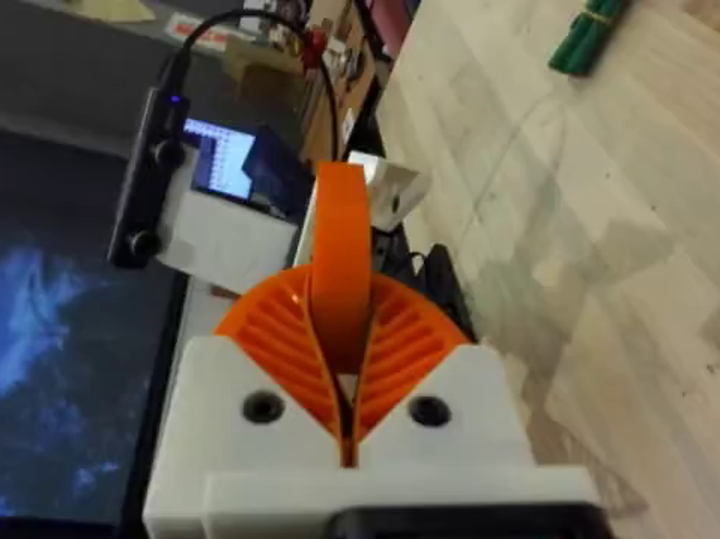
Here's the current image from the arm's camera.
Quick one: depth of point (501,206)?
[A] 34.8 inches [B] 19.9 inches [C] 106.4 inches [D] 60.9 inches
B
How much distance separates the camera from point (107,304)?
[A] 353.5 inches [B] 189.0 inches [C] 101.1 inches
C
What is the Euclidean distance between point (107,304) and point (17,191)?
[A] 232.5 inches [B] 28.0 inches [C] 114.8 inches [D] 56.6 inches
B
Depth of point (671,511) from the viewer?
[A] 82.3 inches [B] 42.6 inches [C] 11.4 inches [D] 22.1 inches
C
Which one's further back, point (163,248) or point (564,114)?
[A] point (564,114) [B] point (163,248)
A
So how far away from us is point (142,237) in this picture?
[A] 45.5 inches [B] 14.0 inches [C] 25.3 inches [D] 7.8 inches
B
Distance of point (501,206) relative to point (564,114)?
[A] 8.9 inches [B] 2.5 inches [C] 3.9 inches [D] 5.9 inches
C
